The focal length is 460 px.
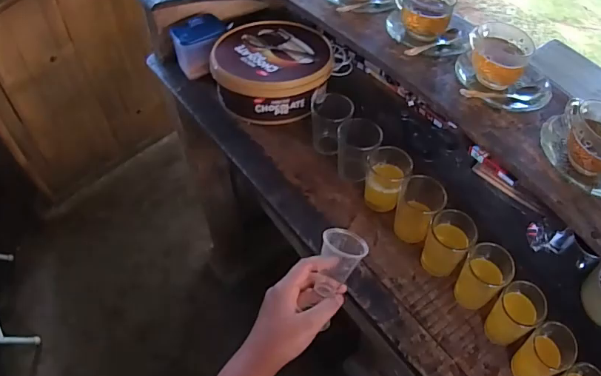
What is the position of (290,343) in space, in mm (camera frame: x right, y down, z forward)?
(-11, 149, 422)

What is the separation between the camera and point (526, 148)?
517 mm

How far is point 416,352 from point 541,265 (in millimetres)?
239

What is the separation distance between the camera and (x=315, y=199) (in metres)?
0.647

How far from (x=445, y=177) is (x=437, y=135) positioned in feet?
0.301

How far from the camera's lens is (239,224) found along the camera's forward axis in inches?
53.20

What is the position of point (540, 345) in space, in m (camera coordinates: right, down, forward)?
(0.271, 0.171, 0.440)

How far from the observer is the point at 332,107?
0.789 m

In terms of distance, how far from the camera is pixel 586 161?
0.462 metres

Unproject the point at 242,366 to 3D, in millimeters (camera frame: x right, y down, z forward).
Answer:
(-58, 168, 410)

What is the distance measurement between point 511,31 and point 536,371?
454 millimetres

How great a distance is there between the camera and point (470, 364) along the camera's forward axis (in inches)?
19.50

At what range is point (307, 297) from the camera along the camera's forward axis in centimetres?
47.7

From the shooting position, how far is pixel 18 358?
1363mm

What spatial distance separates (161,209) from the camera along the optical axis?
179.2cm
